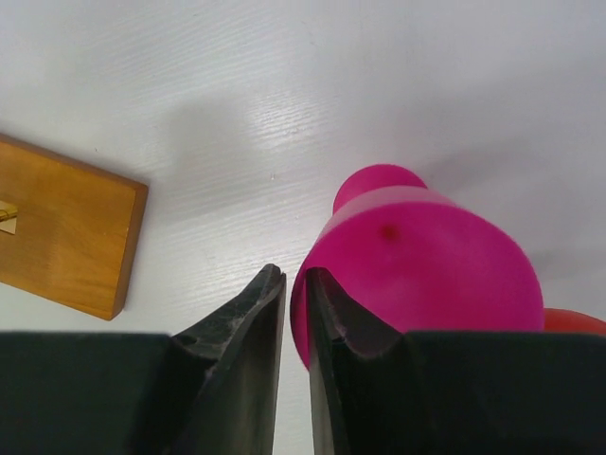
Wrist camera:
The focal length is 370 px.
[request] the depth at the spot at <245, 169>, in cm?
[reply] 29.6
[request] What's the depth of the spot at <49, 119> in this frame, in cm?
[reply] 30.0
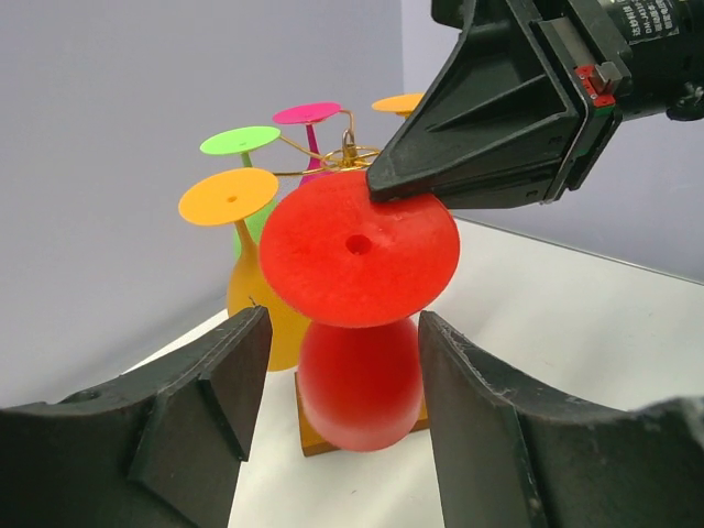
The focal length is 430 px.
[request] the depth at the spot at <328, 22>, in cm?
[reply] 75.5
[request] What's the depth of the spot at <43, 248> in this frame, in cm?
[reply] 54.9
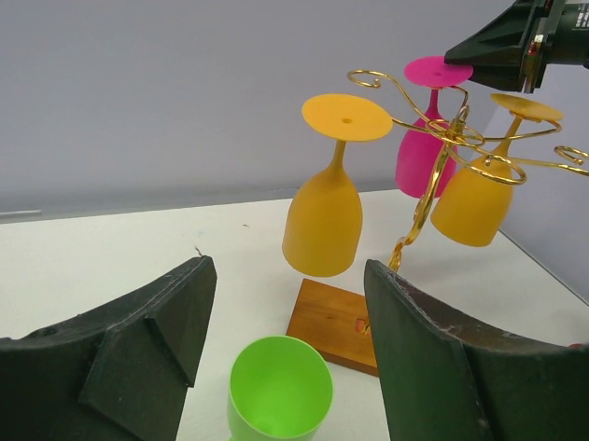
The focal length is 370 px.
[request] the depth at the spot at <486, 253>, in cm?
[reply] 75.9
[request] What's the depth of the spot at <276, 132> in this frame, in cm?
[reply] 71.5
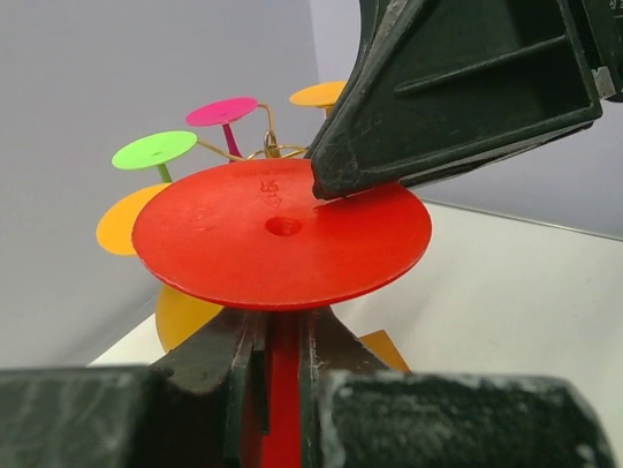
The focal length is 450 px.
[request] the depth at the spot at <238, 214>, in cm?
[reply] 11.7
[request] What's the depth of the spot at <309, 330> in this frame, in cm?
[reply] 9.5
